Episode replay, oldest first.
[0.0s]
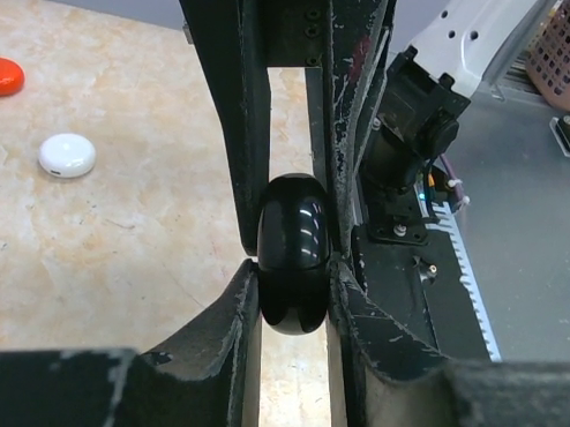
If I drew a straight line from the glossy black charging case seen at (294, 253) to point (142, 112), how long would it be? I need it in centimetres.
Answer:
44.0 centimetres or so.
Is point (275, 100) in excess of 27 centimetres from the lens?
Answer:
yes
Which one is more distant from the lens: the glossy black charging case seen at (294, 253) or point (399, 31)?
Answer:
My answer is point (399, 31).
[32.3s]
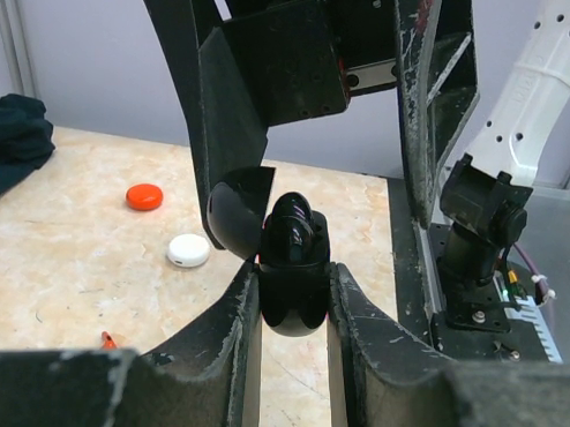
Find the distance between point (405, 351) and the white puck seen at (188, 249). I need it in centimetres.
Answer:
They're about 46.9 centimetres apart.
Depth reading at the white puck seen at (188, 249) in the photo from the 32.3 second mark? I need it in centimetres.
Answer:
Roughly 52.8 centimetres from the viewpoint.
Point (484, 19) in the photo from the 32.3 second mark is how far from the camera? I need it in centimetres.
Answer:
Estimated at 68.4 centimetres.
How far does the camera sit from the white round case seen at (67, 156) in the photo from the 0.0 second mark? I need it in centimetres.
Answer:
Around 41.7 centimetres.
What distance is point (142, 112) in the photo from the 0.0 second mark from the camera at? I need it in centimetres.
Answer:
Looks like 51.0 centimetres.
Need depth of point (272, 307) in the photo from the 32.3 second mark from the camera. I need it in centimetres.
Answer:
It's about 12.5 centimetres away.
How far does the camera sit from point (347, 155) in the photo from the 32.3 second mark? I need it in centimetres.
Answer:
The camera is 83.4 centimetres from point (347, 155) in the photo from the 32.3 second mark.
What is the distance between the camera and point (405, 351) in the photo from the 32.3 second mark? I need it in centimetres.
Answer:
I'd estimate 8.0 centimetres.
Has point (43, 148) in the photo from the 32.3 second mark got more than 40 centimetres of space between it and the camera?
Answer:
yes
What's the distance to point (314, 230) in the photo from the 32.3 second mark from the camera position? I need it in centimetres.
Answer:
Depth: 12.8 centimetres.
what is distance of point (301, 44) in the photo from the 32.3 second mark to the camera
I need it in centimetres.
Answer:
Around 17.7 centimetres.
